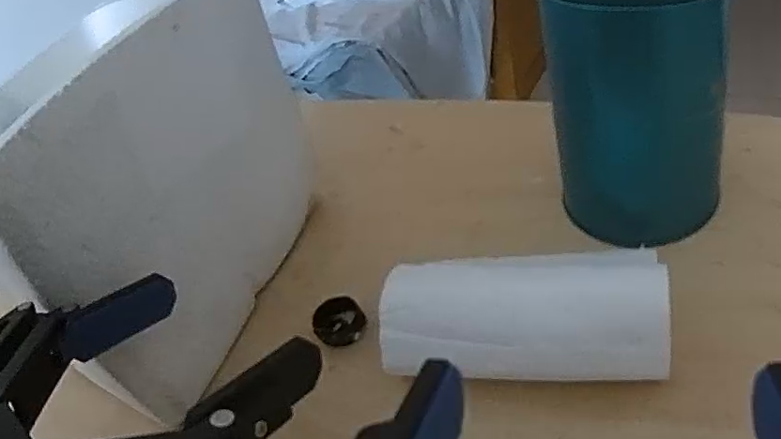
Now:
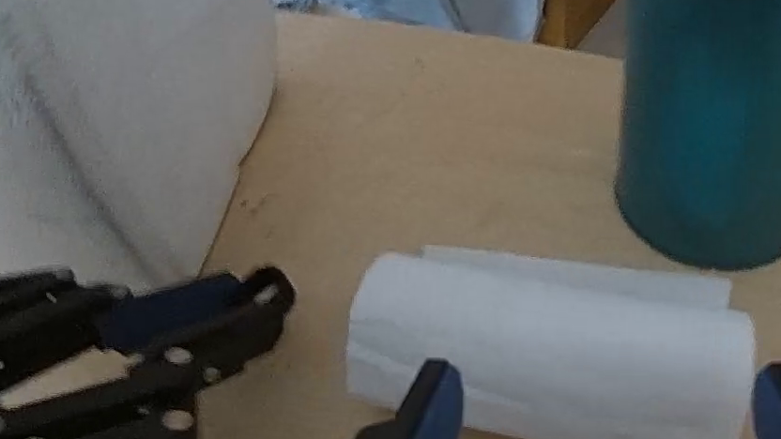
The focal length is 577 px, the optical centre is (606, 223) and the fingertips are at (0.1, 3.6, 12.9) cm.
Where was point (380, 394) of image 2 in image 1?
[407, 364]
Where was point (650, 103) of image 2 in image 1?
[576, 133]
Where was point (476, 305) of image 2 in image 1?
[470, 285]
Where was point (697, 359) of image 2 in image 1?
[629, 296]
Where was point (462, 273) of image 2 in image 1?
[457, 267]
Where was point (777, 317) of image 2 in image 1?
[704, 272]
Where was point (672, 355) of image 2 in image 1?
[611, 296]
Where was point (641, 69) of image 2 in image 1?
[565, 109]
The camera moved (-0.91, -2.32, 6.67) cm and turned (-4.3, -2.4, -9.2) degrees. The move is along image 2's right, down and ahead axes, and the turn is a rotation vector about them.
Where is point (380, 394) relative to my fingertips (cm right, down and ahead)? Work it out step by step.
Same point in image 1: (407, 364)
Lens distortion: noticeable, but triangulation still works here
With the camera's turn undone = (407, 364) rotated by (4.3, 2.4, 9.2) degrees = (420, 287)
Shift in y = 287 − 394 = -107 px
Pixels from centre = 287 − 223 = 64 px
Depth = (focal length × move down − pixels from centre × move ahead) / shift = (577 × (-2.32) − 64 × 6.67) / (-107) = (-1338.64 − 426.88) / (-107) = -1765.52 / (-107) = 16.5 cm
Right of the camera ≈ -7.1 cm
Down from the camera ≈ 5.4 cm
From the fingertips = (right, down, depth) − fingertips = (-7.1, 5.4, 16.5) − (0.1, 3.6, 12.9) = (-7.2, 1.8, 3.6) cm
Is that point where the fingertips would close? no
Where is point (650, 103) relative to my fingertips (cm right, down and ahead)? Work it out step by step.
Same point in image 1: (576, 133)
Lens distortion: small
With the camera's turn undone = (576, 133) rotated by (4.3, 2.4, 9.2) degrees = (618, 87)
Shift in x = 618 − 650 = -32 px
Pixels from centre = 618 − 606 = 12 px
Depth = (focal length × move right − pixels from centre × move ahead) / shift = (577 × (-0.91) − 12 × 6.67) / (-32) = (-525.07 − 80.04) / (-32) = -605.11 / (-32) = 18.9 cm
Right of the camera = (x − centre x) × depth / focal length = (650 − 606) × 18.9 / 577 = 1.4 cm
Down from the camera = (y − centre y) × depth / focal length = (103 − 223) × 18.9 / 577 = -3.9 cm
From the fingertips = (right, down, depth) − fingertips = (1.4, -3.9, 18.9) − (0.1, 3.6, 12.9) = (1.3, -7.5, 6.0) cm
Is that point where the fingertips would close? no
